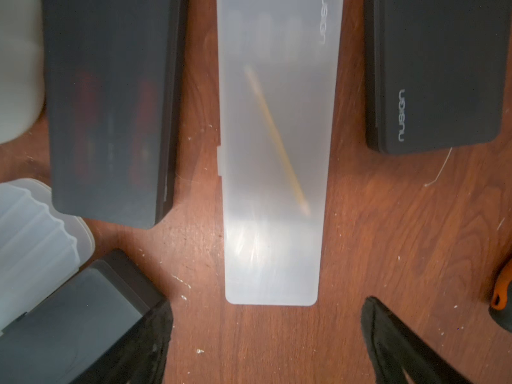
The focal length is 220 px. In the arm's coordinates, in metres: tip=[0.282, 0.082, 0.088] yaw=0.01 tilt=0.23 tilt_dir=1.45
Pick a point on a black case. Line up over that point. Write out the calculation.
Black case: at (436, 45)
Going straight down, the gripper lands at: (267, 232)
Error right in the picture ≈ 0.092 m
Error up in the picture ≈ 0.116 m
Picture right, in the arm's axes = (cos(yaw), sin(yaw)) = (cos(0.01), sin(0.01)) = (1.000, 0.010)
Picture up, in the arm's axes = (-sin(yaw), cos(yaw)) = (-0.010, 1.000)
Move = error right * picture right + error up * picture up = 0.092 * (1.000, 0.010) + 0.116 * (-0.010, 1.000) = (0.091, 0.117) m
Target = tip + move = (0.282, 0.082) + (0.091, 0.117) = (0.373, 0.199) m
Distance to move = sqrt(0.091^2 + 0.117^2) = 0.148 m
Lined up already (within 0.02 m)? 0.148 >= 0.02, so no
